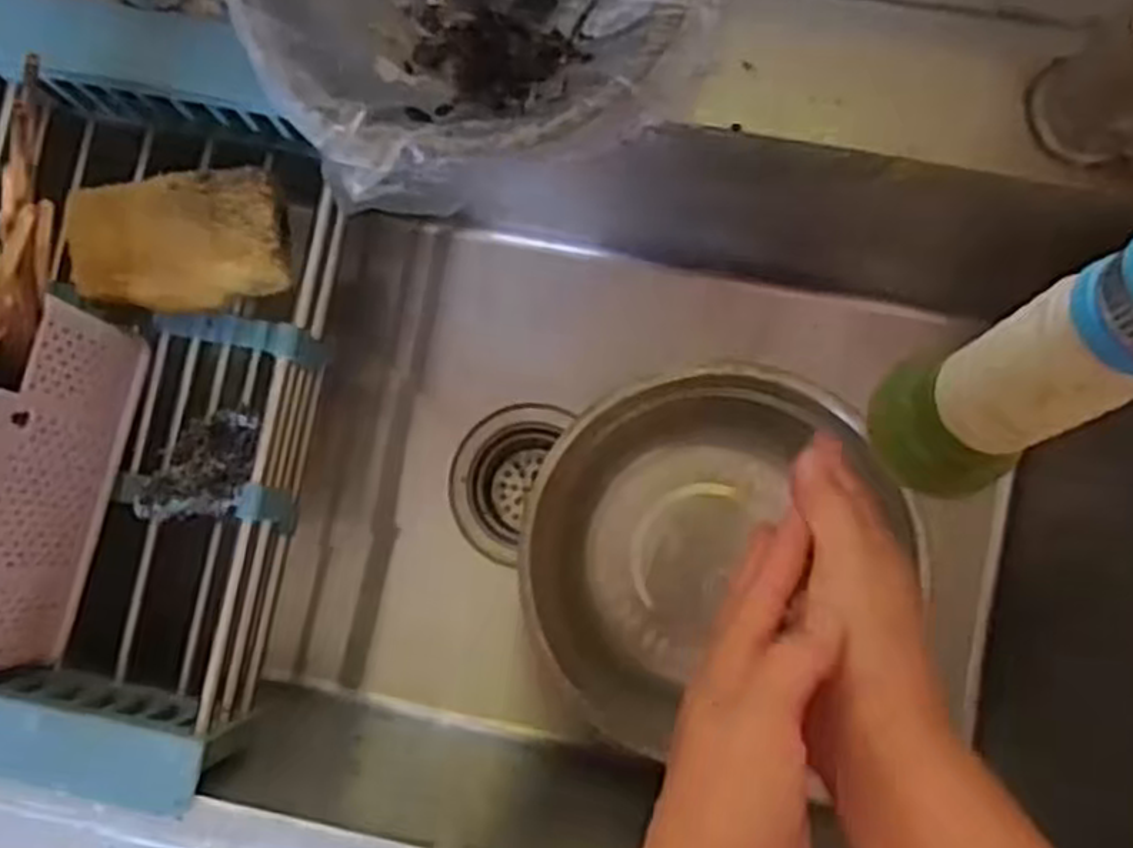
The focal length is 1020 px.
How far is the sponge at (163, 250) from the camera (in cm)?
53.3
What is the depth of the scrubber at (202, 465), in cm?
53.3
